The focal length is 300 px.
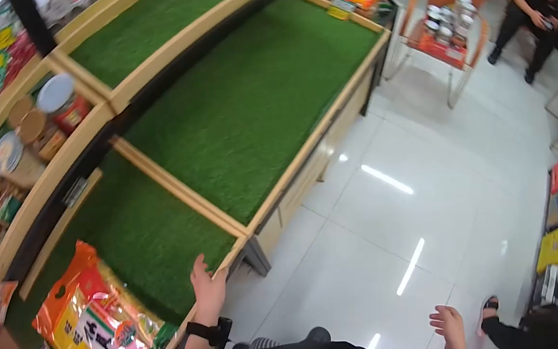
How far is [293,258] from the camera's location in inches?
54.85

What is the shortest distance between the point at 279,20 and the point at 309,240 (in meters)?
1.07

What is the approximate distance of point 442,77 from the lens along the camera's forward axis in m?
2.03

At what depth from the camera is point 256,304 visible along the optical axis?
1324mm

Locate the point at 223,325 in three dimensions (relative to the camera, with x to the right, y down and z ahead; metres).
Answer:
(-0.105, 0.272, 0.479)

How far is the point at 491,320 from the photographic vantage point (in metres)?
1.11

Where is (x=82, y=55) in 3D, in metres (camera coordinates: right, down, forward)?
(-0.522, -0.314, 0.605)

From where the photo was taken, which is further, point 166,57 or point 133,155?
point 133,155

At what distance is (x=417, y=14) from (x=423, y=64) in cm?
60.7

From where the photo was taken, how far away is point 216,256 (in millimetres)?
836

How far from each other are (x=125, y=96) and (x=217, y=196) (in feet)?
1.47

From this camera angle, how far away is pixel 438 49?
148.2cm

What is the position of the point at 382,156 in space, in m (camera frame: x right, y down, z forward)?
(0.706, -0.123, 1.929)

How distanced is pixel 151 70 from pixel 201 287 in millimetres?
485

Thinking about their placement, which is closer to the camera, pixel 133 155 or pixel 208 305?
pixel 208 305

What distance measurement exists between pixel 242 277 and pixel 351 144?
42.36 inches

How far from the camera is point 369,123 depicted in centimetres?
185.5

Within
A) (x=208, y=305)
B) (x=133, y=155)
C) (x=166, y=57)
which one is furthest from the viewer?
(x=133, y=155)

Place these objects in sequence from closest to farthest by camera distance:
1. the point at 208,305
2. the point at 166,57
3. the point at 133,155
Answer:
the point at 208,305 → the point at 166,57 → the point at 133,155

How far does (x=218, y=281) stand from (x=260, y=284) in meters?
0.93

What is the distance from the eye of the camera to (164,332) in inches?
27.11

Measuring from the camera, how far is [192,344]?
401mm
